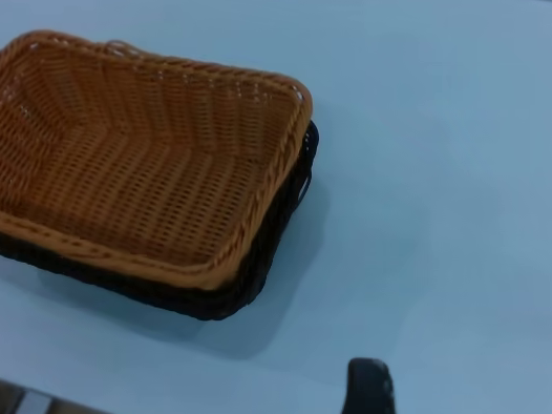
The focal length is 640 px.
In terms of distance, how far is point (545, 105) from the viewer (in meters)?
0.651

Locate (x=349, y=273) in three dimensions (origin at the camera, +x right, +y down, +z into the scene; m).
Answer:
(0.068, 0.061, 0.581)

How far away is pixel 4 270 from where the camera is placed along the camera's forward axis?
62.9cm

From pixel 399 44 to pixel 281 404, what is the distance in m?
0.415

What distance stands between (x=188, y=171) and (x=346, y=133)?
16.9 centimetres

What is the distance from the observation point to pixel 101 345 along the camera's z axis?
0.575 meters

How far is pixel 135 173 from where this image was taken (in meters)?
0.630

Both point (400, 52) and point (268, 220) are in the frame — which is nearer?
point (268, 220)

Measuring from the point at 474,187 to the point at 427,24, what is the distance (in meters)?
0.220

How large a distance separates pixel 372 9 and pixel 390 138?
185 millimetres

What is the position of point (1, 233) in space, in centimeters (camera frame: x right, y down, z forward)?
(-21.4, 2.1, 50.8)

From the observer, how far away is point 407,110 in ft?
2.197

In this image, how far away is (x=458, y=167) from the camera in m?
0.626

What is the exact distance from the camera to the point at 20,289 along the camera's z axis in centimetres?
61.6

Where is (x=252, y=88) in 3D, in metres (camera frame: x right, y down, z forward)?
(-0.020, -0.100, 0.546)

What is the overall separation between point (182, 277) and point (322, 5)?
1.457ft

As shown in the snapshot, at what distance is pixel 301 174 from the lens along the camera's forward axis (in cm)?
53.4

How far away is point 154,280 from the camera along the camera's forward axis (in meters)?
0.458

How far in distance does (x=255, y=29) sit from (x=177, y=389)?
423mm
